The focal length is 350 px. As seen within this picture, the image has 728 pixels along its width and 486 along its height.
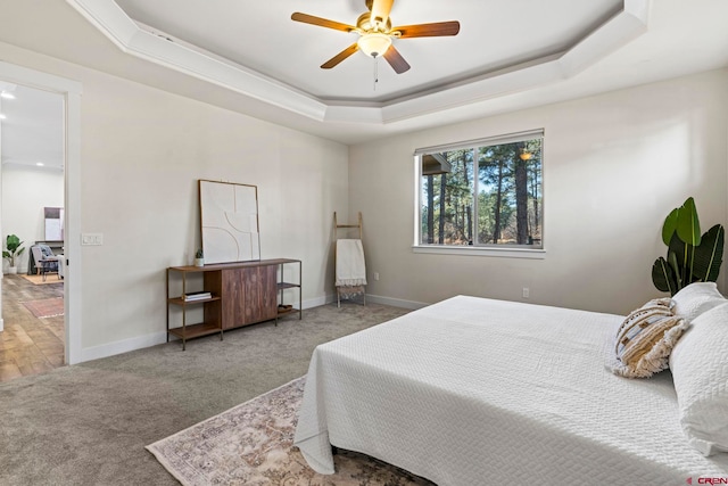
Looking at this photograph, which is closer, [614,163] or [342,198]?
[614,163]

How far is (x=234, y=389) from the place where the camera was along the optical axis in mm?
2559

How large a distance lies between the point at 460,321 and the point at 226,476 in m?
1.52

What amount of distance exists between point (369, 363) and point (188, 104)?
359 centimetres

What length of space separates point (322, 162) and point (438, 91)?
2.10 m

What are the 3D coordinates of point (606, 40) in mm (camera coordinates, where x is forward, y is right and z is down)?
(2777, 1926, -1606)

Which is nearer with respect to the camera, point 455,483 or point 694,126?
point 455,483

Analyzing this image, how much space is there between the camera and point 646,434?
1061 mm

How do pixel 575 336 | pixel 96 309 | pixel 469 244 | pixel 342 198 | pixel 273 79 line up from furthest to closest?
pixel 342 198 > pixel 469 244 > pixel 273 79 > pixel 96 309 > pixel 575 336

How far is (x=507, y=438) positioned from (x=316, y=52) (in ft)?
11.2

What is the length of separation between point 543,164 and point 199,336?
4210 millimetres

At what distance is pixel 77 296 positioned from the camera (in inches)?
121

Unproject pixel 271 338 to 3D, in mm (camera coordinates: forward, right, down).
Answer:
(3773, -999, 1029)

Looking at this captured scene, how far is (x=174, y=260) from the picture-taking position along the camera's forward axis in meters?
3.75

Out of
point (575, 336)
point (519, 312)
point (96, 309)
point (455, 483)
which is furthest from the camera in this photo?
point (96, 309)

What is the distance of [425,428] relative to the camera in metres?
1.37

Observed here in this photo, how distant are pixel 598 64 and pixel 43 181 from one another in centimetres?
1201

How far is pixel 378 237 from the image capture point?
5527 millimetres

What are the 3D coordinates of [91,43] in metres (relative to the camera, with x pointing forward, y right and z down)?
(2.70, -2.10, -1.53)

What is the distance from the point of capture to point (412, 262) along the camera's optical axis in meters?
5.14

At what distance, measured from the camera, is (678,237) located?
301 centimetres

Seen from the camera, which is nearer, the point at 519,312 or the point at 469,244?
the point at 519,312

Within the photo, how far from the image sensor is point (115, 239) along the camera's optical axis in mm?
3312
